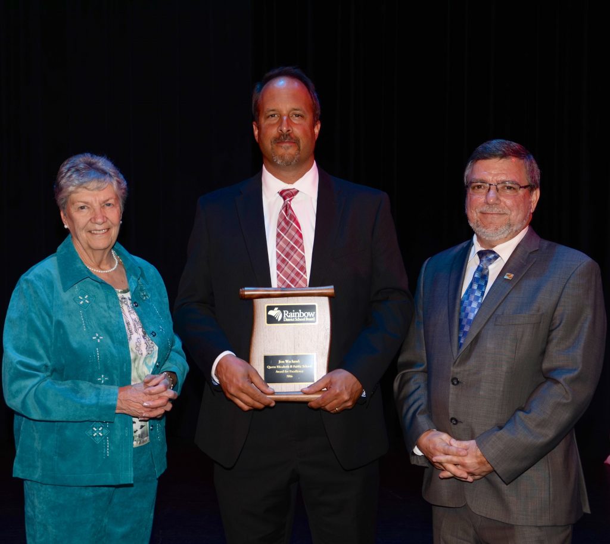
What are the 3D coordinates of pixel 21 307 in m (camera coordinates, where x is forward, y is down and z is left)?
(2.33, 0.12, 0.96)

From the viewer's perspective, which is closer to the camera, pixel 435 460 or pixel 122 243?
pixel 435 460

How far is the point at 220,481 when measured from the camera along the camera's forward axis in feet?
7.89

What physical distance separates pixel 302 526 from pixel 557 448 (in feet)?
7.34

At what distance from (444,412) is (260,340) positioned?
2.16 ft

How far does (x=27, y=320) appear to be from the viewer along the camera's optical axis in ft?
7.61

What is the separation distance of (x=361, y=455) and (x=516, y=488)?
51 centimetres

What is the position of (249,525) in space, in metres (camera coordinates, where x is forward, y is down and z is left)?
(2.36, 0.87, 0.19)

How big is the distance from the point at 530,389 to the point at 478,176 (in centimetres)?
74

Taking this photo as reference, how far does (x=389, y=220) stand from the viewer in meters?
2.47

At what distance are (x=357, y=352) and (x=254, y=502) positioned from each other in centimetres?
63

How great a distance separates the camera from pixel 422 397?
238cm

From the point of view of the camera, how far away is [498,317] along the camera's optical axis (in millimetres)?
2217

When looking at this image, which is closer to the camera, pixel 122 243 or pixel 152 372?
pixel 152 372

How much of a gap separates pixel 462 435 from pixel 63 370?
137cm

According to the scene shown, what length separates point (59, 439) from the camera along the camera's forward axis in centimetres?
234

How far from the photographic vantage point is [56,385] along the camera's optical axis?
2305 mm

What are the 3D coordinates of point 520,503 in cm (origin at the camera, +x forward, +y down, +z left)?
(217, 73, -68)

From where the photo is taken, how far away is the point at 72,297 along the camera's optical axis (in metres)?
2.39

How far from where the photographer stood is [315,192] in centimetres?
249
